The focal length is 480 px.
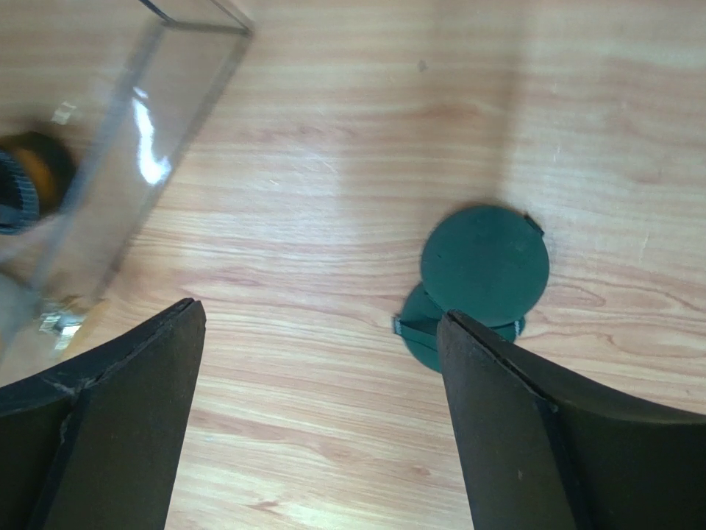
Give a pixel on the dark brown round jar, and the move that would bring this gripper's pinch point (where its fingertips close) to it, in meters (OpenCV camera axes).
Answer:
(10, 182), offset (-0.151, -0.056, 0.063)

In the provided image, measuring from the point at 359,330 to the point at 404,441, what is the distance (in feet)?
0.235

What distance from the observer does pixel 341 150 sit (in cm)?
21.1

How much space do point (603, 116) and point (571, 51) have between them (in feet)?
0.090

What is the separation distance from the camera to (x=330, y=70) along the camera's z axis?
0.199 meters

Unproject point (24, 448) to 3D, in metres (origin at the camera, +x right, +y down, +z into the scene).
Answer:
(-0.043, 0.024, 0.059)

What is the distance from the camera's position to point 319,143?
212mm

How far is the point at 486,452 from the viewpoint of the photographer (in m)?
0.106

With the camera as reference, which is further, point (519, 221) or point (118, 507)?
point (519, 221)

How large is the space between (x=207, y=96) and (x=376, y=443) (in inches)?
7.98

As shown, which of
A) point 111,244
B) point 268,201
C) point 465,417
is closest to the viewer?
point 465,417

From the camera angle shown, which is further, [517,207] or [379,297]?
[379,297]

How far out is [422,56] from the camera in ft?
0.624

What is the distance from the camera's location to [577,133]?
0.190 meters

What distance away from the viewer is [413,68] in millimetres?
193

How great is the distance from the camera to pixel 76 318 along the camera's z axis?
0.739 feet

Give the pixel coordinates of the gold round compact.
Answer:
[82, 328]

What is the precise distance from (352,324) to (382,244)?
0.047m

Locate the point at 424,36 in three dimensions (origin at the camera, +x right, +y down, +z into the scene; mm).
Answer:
(28, -90, 188)
